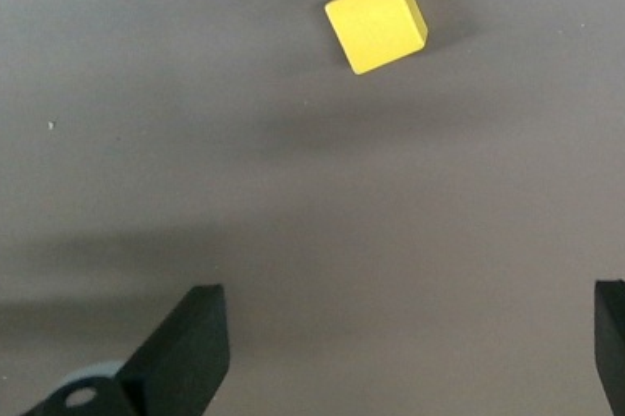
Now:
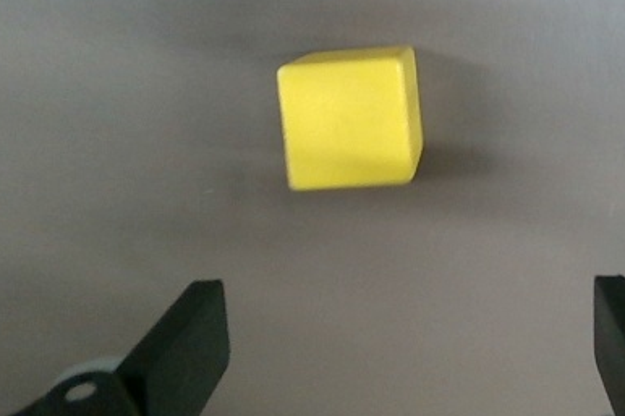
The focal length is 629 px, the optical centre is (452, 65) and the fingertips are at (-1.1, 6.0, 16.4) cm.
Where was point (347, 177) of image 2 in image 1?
[387, 58]
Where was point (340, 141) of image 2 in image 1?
[376, 37]
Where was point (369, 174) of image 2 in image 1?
[400, 51]
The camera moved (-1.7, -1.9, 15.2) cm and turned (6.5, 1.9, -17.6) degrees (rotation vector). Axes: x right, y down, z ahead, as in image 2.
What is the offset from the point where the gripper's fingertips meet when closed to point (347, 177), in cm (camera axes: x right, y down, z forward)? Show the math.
Same point in image 1: (387, 58)
Lens distortion: small
Without the rotation = (387, 58) rotated by (-6.5, -1.9, 17.6) degrees = (360, 106)
Shift in y = 106 − 177 = -71 px
Pixels from centre = 106 − 65 = 41 px
Depth = (focal length × move down − pixels from centre × move ahead) ÷ shift = (629 × (-1.9) − 41 × 15.2) ÷ (-71) = (-1195.1 − 623.2) ÷ (-71) = -1818.3 ÷ (-71) = 25.6 cm
Right of the camera = (x − centre x) × depth ÷ focal length = (347 − 452) × 25.6 ÷ 629 = -4.3 cm
Down from the camera = (y − centre y) × depth ÷ focal length = (177 − 65) × 25.6 ÷ 629 = 4.6 cm
Offset = (right, down, depth) − fingertips = (-4.3, 4.6, 25.6) − (-1.1, 6.0, 16.4) = (-3.2, -1.4, 9.2) cm
Between the fingers? no
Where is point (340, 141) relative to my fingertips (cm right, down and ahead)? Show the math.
Same point in image 1: (376, 37)
Lens distortion: small
Without the rotation = (376, 37) rotated by (-6.5, -1.9, 17.6) degrees = (356, 82)
Shift in y = 82 − 141 = -59 px
Pixels from centre = 82 − 65 = 17 px
Depth = (focal length × move down − pixels from centre × move ahead) ÷ shift = (629 × (-1.9) − 17 × 15.2) ÷ (-59) = (-1195.1 − 258.4) ÷ (-59) = -1453.5 ÷ (-59) = 24.6 cm
Right of the camera = (x − centre x) × depth ÷ focal length = (340 − 452) × 24.6 ÷ 629 = -4.4 cm
Down from the camera = (y − centre y) × depth ÷ focal length = (141 − 65) × 24.6 ÷ 629 = 3.0 cm
Offset = (right, down, depth) − fingertips = (-4.4, 3.0, 24.6) − (-1.1, 6.0, 16.4) = (-3.3, -3.0, 8.2) cm
Between the fingers? no
